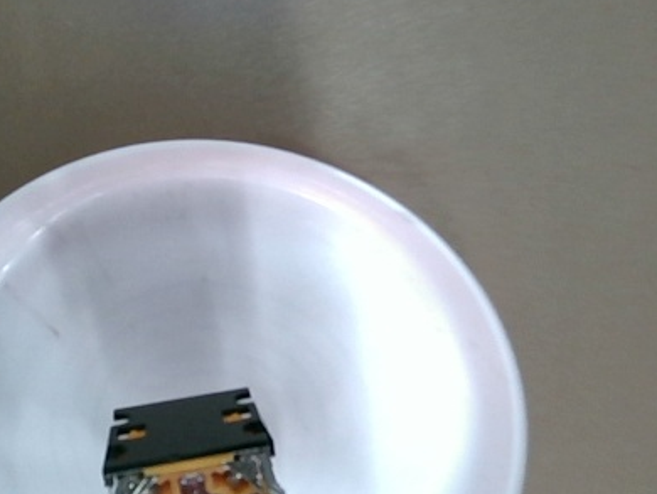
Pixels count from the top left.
Based on this photo, what's the distance between the orange switch at pixel (192, 491) and point (531, 37) (millimeters)?
148
Based on this photo, what's the distance between the pink plate at pixel (395, 306) and point (600, 216) (millimeters)?
66
Based on this photo, what's the distance between point (66, 405) and point (329, 26) (millimeters)?
133
Based on this photo, what's the distance between point (551, 351) and point (184, 161) (millimeters)?
125
How far into the scene is the pink plate at pixel (395, 306), counting from the camera (millimeters)?
192
When you look at this photo, can you tell me which of the two, point (110, 309) or the orange switch at pixel (192, 491), is positioned farther away from the camera that took it?
point (110, 309)
